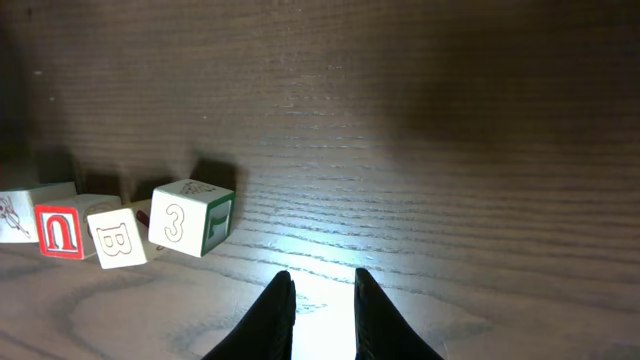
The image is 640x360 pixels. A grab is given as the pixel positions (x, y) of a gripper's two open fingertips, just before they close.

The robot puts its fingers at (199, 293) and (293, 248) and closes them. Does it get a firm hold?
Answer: No

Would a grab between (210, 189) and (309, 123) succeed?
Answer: No

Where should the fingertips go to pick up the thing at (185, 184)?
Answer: [[203, 155], [205, 264]]

